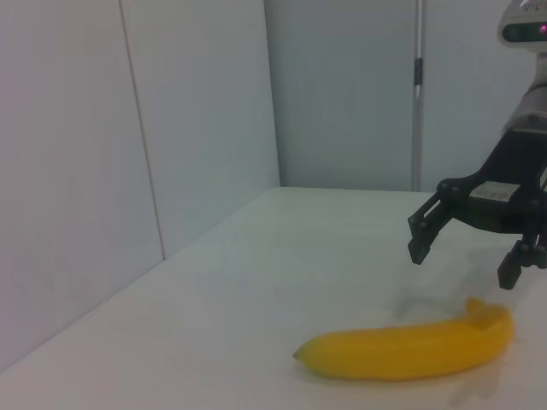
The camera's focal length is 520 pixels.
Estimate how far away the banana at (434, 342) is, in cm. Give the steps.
Physical size: about 17.0 cm
Opposite edges: (314, 372), (513, 323)
Size in the image = sqrt((513 - 314)^2 + (372 - 323)^2) = 205 px
Depth = focal length * physical size / size in the image = 520 * 17.0 / 205 = 43.1 cm
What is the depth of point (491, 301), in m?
0.502
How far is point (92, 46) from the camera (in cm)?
53.1
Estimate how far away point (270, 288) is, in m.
0.569
